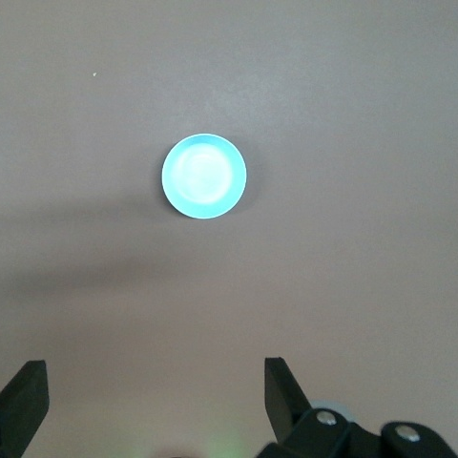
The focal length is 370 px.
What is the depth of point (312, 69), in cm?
53.4
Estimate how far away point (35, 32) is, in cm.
51.8
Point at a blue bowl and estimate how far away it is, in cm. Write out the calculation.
Pixel: (204, 169)
Edge pixels: (204, 134), (204, 218)
Apparent span = 218 - 134 = 84 px
Real span: about 12.2 cm
Distance = focal length * real span / apparent span = 370 * 12.2 / 84 = 53.7 cm
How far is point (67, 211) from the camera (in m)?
0.572
